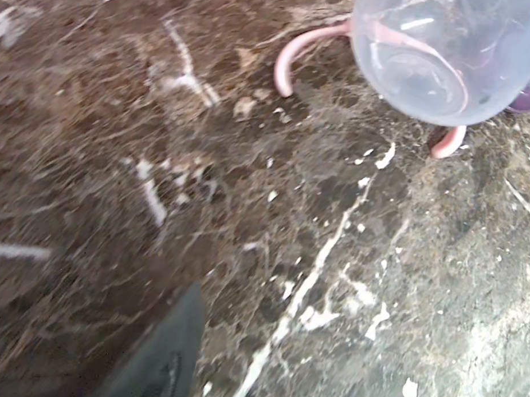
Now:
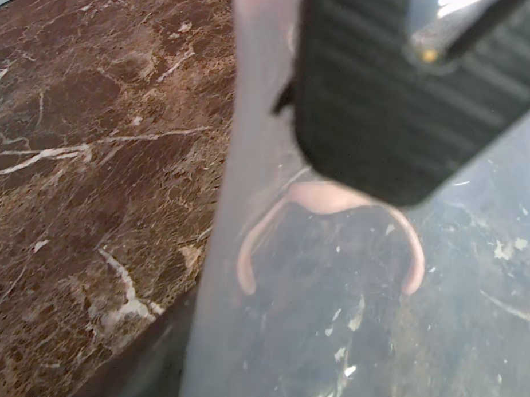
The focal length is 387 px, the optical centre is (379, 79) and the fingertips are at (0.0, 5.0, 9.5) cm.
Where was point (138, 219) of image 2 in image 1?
[203, 8]
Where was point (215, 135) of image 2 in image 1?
out of view
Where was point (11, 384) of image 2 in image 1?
[76, 102]
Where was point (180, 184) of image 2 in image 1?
out of view
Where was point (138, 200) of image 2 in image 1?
out of view
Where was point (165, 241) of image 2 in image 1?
[224, 37]
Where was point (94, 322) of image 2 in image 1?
[152, 80]
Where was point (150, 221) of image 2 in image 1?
[214, 14]
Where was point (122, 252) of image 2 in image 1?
[185, 32]
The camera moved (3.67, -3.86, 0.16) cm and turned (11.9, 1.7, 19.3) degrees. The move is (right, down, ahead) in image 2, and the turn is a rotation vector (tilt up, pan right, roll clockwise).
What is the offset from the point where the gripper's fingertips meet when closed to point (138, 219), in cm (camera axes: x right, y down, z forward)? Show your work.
Same point in image 1: (203, 8)
Lens distortion: small, but non-square pixels can throw off triangulation
Depth ≈ 27.7 cm
Right of the camera ≈ -17.2 cm
Down from the camera ≈ 9.4 cm
From the fingertips = (right, down, depth) − fingertips = (-17.2, 9.4, 27.7) − (0.0, 5.0, 9.5) = (-17.2, 4.4, 18.2) cm
If I closed now, would that point be between the fingertips? no
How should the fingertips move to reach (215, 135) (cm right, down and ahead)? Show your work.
Same point in image 1: out of view, so can't triangulate
Depth ≈ 32.3 cm
Right of the camera ≈ -13.7 cm
Down from the camera ≈ 4.4 cm
From the fingertips = (right, down, depth) − fingertips = (-13.7, 4.4, 32.3) − (0.0, 5.0, 9.5) = (-13.7, -0.6, 22.8) cm
If I closed now, would that point be between the fingertips? no
